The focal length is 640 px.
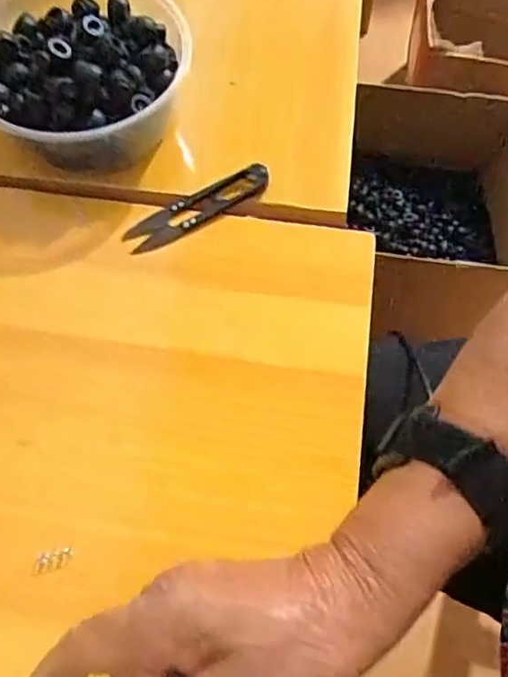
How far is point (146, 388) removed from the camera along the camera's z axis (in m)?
0.364

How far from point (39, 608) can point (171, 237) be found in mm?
228

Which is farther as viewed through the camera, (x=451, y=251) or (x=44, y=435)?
(x=451, y=251)

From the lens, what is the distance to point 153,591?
9.54 inches

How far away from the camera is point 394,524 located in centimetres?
24.2

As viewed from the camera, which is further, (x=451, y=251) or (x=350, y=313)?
(x=451, y=251)

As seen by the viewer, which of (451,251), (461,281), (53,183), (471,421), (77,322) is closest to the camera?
(471,421)

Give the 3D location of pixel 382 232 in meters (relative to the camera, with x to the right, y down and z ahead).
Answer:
(0.167, -0.137, 0.834)

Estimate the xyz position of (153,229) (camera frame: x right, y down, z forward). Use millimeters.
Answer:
(-64, -69, 409)

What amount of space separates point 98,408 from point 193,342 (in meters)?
0.066

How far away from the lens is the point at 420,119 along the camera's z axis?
86.0cm

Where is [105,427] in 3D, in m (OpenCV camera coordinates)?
(-0.083, 0.050, 0.352)

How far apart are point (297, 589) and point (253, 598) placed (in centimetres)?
1.7

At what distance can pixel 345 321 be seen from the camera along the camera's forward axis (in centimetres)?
38.5

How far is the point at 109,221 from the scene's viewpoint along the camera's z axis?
1.344 ft

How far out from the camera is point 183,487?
34.1 centimetres

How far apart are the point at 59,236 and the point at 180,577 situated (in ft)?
0.804

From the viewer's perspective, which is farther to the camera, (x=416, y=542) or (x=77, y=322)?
(x=77, y=322)

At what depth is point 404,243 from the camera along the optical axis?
0.835 metres

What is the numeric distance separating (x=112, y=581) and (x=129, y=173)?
254 mm

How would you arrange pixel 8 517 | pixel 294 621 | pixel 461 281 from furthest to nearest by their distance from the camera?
pixel 461 281 → pixel 8 517 → pixel 294 621

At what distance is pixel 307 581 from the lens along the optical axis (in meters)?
0.236

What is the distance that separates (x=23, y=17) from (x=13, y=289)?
0.184 m
